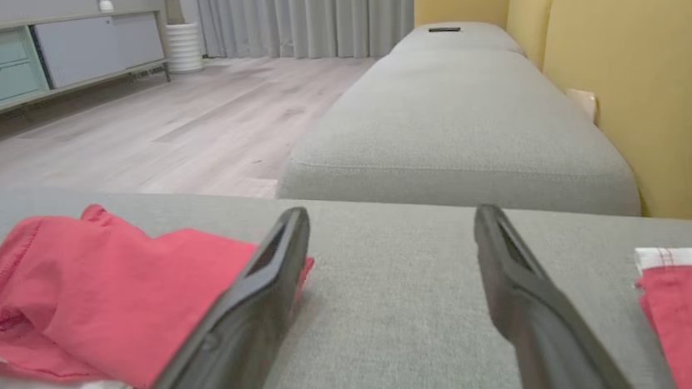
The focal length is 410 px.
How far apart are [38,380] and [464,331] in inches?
9.31

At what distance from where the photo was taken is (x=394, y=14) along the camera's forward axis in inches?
138.68

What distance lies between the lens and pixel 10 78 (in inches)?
78.65

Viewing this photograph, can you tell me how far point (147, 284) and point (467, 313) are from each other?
195 millimetres

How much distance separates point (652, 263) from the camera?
0.22m

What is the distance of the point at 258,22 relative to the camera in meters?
3.86

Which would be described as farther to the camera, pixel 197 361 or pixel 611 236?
pixel 611 236

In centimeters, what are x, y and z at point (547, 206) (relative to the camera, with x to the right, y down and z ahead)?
(28.5, 1.8, 55.7)

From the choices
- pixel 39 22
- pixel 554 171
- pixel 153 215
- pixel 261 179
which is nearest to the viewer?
pixel 153 215

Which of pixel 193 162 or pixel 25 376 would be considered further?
pixel 193 162

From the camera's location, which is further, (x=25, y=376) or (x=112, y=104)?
(x=112, y=104)

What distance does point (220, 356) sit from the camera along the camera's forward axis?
0.07 meters

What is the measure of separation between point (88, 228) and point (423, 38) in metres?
1.70

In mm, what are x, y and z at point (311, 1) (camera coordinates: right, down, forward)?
(-304, -1717, 3648)

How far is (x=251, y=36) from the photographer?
3929 millimetres

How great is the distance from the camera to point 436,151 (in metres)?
0.62

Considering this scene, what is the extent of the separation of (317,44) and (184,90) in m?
1.46

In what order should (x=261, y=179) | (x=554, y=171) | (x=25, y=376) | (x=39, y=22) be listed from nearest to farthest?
(x=25, y=376)
(x=554, y=171)
(x=261, y=179)
(x=39, y=22)

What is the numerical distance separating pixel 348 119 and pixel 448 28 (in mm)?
1444

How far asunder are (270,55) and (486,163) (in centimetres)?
374.2

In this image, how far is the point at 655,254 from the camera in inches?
8.86

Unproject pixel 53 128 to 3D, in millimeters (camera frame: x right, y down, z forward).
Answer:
(-1433, -325, 2130)

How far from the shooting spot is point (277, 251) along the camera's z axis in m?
0.10
